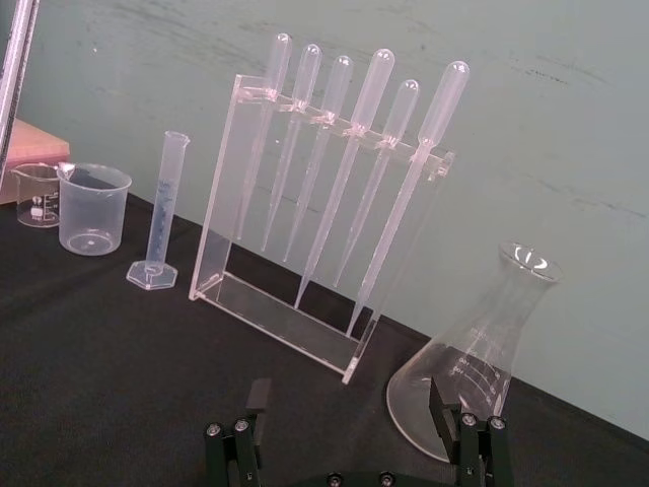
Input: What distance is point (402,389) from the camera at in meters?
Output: 0.300
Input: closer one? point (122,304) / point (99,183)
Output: point (122,304)
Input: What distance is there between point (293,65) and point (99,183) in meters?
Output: 0.386
